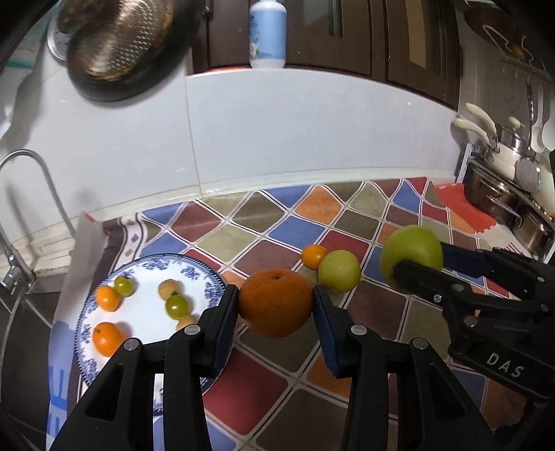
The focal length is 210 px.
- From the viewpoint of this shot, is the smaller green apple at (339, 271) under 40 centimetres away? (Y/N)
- Y
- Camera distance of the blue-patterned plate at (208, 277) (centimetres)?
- Its depth is about 24.5 centimetres.
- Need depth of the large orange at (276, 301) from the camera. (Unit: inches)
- The depth is 3.9 inches.
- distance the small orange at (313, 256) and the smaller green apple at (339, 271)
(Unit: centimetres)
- 4.7 centimetres or so.
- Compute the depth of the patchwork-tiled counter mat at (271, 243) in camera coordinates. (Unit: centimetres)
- Looks like 31.3 centimetres.
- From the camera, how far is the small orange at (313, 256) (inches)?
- 10.1 inches from the camera.
